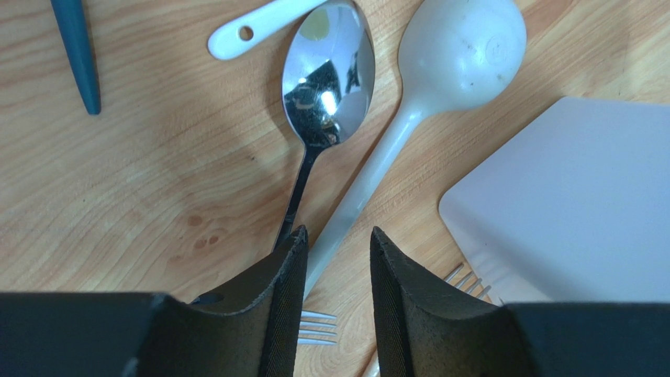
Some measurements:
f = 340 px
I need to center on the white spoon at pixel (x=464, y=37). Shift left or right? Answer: Right
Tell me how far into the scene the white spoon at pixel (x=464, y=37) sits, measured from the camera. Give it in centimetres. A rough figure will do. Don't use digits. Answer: Eleven centimetres
